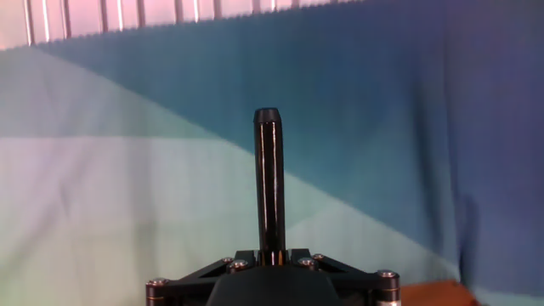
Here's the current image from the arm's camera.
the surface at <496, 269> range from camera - 40.4 cm.
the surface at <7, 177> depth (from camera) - 40.9 cm.
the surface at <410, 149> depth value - 39.6 cm.
